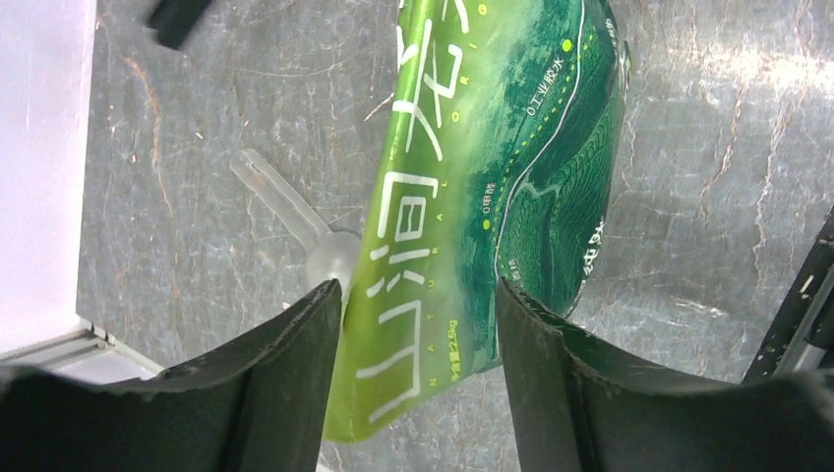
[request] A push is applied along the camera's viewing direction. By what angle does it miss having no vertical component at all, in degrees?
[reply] 66 degrees
